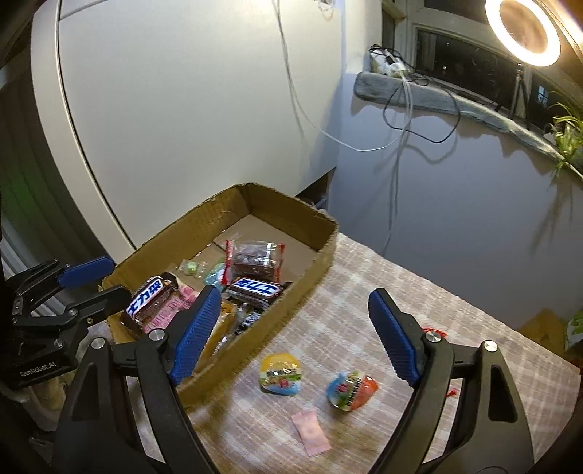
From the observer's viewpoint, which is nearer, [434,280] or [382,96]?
[382,96]

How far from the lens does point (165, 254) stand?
0.859 ft

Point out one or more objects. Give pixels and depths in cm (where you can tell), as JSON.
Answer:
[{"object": "open cardboard box", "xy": [321, 252], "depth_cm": 21.8}, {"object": "dark red packet", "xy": [255, 261], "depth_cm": 24.2}, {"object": "pink sachet", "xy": [312, 434]}]

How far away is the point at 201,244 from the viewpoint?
0.995 feet

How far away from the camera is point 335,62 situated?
1.528 ft

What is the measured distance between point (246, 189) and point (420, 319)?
0.295 meters

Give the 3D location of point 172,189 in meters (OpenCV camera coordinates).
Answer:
(-0.191, -0.066, 0.317)

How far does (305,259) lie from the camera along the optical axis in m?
0.290

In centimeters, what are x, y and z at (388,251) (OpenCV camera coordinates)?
(35.1, 7.3, 77.3)

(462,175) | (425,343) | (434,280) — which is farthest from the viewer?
(434,280)

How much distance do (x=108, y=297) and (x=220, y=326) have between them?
0.107 m

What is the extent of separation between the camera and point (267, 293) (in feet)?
0.700

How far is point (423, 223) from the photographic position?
0.613 meters

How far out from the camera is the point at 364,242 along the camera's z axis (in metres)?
0.831

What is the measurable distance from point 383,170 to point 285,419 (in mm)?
651

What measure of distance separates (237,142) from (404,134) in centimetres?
43.7

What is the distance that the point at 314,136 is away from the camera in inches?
21.95

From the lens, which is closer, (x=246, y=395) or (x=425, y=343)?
(x=425, y=343)
